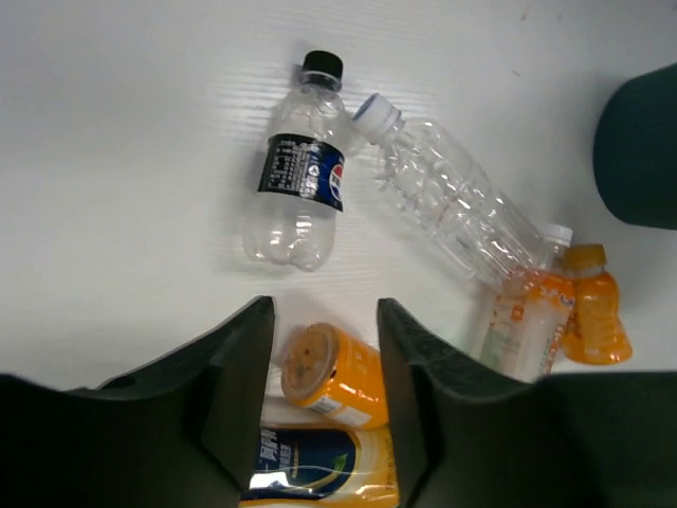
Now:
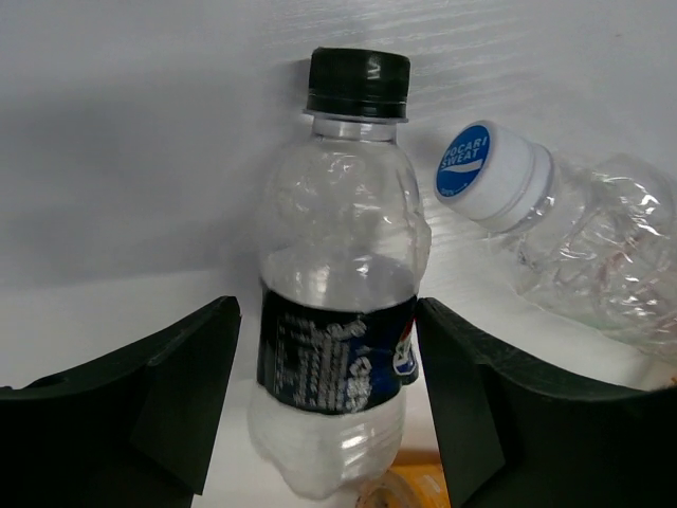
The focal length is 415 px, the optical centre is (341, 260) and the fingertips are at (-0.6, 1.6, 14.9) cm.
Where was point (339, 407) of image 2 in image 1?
[300, 191]
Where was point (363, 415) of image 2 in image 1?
[312, 203]
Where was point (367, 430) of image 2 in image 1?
[311, 220]
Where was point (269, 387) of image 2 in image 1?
[264, 188]
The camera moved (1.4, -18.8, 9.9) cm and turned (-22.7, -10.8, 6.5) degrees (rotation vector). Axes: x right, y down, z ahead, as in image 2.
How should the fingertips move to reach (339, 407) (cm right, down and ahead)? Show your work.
Same point in image 1: (300, 191)
Lens distortion: small
Corrected for the turn = (300, 191) rotated by (22.7, 10.8, -6.5) degrees = (360, 1)
Disparity in y = 1 - 407 = -406 px
Pixels from centre = 1 - 260 = -259 px
Depth = (focal length × move down - pixels from centre × move ahead) / disparity = (415 × (-18.8) - (-259) × 9.9) / (-406) = (-7802 - (-2564.1)) / (-406) = -5237.9 / (-406) = 12.9 cm
Right of the camera = (x - centre x) × depth / focal length = (339 - 341) × 12.9 / 415 = -0.1 cm
Down from the camera = (y - centre y) × depth / focal length = (407 - 260) × 12.9 / 415 = 4.6 cm
Offset = (right, down, depth) - fingertips = (-0.1, 4.6, 12.9) - (-0.6, 1.6, 14.9) = (0.5, 3.0, -2.0) cm
Is that point where the fingertips would close? maybe
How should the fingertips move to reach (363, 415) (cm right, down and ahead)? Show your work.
Same point in image 1: (312, 203)
Lens distortion: small
Corrected for the turn = (312, 203) rotated by (22.7, 10.8, -6.5) degrees = (375, 14)
Disparity in y = 14 - 415 = -401 px
Pixels from centre = 14 - 260 = -246 px
Depth = (focal length × move down - pixels from centre × move ahead) / disparity = (415 × (-18.8) - (-246) × 9.9) / (-401) = (-7802 - (-2435.4)) / (-401) = -5366.6 / (-401) = 13.4 cm
Right of the camera = (x - centre x) × depth / focal length = (363 - 341) × 13.4 / 415 = 0.7 cm
Down from the camera = (y - centre y) × depth / focal length = (415 - 260) × 13.4 / 415 = 5.0 cm
Offset = (right, down, depth) - fingertips = (0.7, 5.0, 13.4) - (-0.6, 1.6, 14.9) = (1.3, 3.4, -1.5) cm
Is that point where the fingertips would close? maybe
